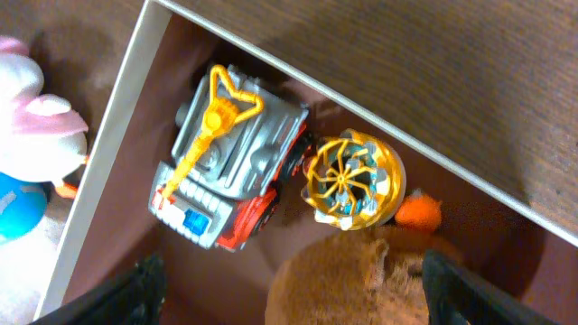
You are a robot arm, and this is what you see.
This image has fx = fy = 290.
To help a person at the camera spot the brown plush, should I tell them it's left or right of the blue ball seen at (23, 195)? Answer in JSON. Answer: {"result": "right"}
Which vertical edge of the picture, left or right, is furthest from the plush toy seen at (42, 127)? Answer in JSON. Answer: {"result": "right"}
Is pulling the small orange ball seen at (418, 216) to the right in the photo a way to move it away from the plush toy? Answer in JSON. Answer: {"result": "yes"}
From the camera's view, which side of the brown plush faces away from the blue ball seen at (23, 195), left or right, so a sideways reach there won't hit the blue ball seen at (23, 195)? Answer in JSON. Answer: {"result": "right"}
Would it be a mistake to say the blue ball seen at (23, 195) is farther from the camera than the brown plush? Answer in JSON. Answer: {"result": "no"}
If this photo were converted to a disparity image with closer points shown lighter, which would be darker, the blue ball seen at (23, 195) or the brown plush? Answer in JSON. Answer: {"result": "the blue ball"}
